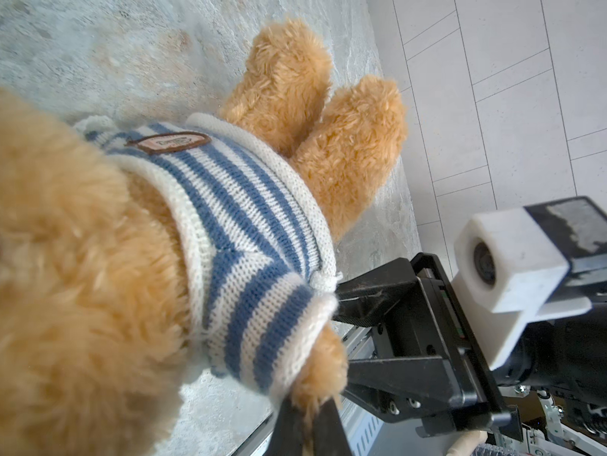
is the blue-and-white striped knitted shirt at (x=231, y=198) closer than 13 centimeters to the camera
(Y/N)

Y.

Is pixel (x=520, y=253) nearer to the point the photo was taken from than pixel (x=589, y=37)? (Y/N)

Y.

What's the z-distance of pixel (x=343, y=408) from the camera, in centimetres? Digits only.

29.5

